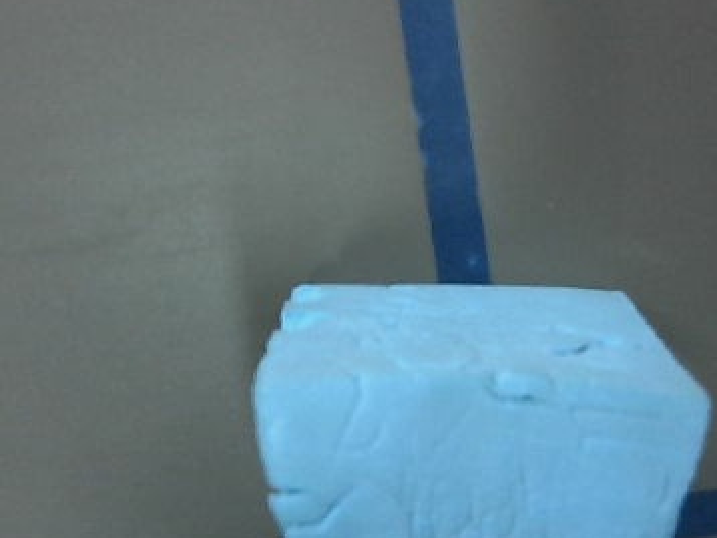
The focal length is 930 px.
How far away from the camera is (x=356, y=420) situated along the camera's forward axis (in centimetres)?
12.4

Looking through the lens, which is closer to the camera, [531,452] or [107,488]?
[531,452]

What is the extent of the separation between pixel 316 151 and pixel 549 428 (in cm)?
7.3

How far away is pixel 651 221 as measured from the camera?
0.566 ft

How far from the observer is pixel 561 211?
173 mm

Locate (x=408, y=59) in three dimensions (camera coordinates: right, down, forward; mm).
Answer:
(9, -38, 167)

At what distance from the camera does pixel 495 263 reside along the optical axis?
0.175 m

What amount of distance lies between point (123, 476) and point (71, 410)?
0.055ft

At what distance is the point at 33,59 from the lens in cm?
16.9

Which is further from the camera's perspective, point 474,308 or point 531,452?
point 474,308

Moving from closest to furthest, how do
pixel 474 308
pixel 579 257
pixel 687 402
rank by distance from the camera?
pixel 687 402 → pixel 474 308 → pixel 579 257

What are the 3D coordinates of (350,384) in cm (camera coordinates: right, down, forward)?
(-0.1, 1.5, 12.3)

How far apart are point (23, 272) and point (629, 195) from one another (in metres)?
0.115

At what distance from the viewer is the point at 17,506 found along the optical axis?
0.188 m

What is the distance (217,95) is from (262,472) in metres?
0.074

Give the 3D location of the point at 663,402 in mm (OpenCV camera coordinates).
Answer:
(39, 17, 120)

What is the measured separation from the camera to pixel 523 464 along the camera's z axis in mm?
124

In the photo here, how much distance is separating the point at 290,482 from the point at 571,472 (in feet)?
0.122

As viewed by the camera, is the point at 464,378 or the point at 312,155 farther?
the point at 312,155

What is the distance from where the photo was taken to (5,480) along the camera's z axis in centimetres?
18.7

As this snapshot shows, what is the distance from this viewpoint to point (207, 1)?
16.6 centimetres

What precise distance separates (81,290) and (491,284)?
0.254ft

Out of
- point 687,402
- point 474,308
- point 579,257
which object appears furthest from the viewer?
point 579,257
